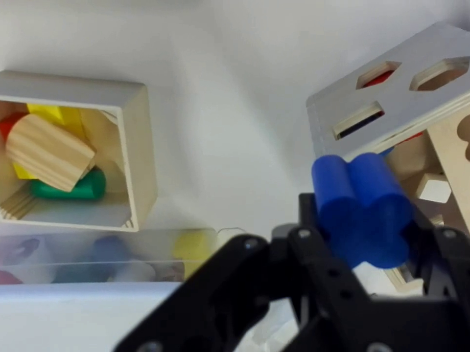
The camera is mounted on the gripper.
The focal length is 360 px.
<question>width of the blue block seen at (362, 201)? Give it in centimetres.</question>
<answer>Close to 3.7 centimetres.</answer>
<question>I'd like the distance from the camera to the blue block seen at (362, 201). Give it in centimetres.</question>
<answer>It's roughly 14.1 centimetres from the lens.</answer>
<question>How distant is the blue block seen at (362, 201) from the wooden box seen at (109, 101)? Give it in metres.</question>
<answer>Close to 0.248 metres.</answer>
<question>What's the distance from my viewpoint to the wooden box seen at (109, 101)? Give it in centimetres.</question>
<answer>Roughly 29.9 centimetres.</answer>
